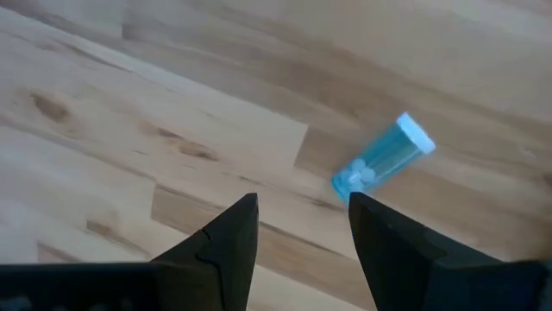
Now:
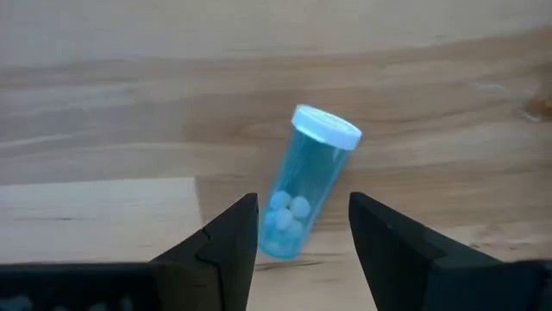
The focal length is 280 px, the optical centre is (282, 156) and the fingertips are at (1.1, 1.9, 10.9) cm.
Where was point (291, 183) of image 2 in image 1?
[370, 158]
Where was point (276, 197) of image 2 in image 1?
[356, 162]
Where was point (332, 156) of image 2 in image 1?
[411, 153]
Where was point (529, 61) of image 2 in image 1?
out of view
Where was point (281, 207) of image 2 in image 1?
[356, 169]
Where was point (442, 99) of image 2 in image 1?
[493, 148]
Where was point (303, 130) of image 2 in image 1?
[404, 130]
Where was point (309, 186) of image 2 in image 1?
[381, 165]
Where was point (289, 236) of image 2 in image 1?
[353, 190]
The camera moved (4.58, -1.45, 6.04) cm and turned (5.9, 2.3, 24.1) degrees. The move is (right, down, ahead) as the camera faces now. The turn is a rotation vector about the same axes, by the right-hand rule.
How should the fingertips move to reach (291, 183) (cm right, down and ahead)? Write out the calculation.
Match in image 1: (370, 158)
Lens distortion: small
Without the rotation = (370, 158) rotated by (-5.9, -2.3, -24.1) degrees = (357, 152)
Parallax in x = 357 - 291 = 66 px
Pixels from centre = 357 - 282 = 75 px
Depth = (focal length * move right - pixels from centre * move ahead) / parallax = (280 * 4.58 - 75 * 6.04) / 66 = (1282.4 - 453) / 66 = 829.4 / 66 = 12.6 cm
Right of the camera = (x - centre x) * depth / focal length = (291 - 282) * 12.6 / 280 = 0.4 cm
Down from the camera = (y - centre y) * depth / focal length = (183 - 156) * 12.6 / 280 = 1.2 cm
Offset = (right, down, depth) - fingertips = (0.4, 1.2, 12.6) - (1.1, 1.9, 10.9) = (-0.7, -0.7, 1.7) cm
Between the fingers? no
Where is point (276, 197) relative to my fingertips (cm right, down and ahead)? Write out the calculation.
Match in image 1: (356, 162)
Lens distortion: small
Without the rotation = (356, 162) rotated by (-5.9, -2.3, -24.1) degrees = (347, 162)
Parallax in x = 347 - 276 = 71 px
Pixels from centre = 347 - 282 = 65 px
Depth = (focal length * move right - pixels from centre * move ahead) / parallax = (280 * 4.58 - 65 * 6.04) / 71 = (1282.4 - 392.6) / 71 = 889.8 / 71 = 12.5 cm
Right of the camera = (x - centre x) * depth / focal length = (276 - 282) * 12.5 / 280 = -0.3 cm
Down from the camera = (y - centre y) * depth / focal length = (197 - 156) * 12.5 / 280 = 1.8 cm
Offset = (right, down, depth) - fingertips = (-0.3, 1.8, 12.5) - (1.1, 1.9, 10.9) = (-1.4, -0.1, 1.6) cm
Between the fingers? maybe
